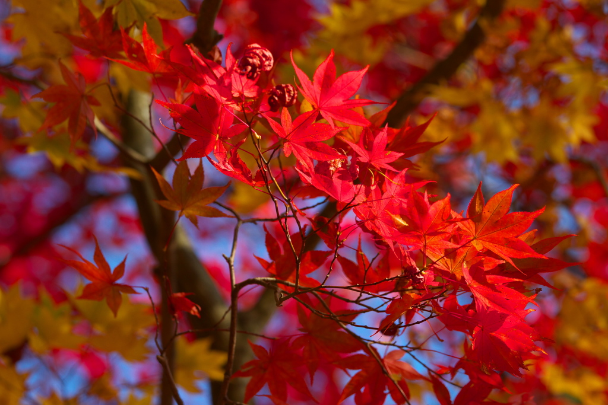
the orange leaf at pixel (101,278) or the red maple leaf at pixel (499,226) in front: the red maple leaf
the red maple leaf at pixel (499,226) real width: 6.1 centimeters
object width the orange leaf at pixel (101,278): 6.4 centimeters
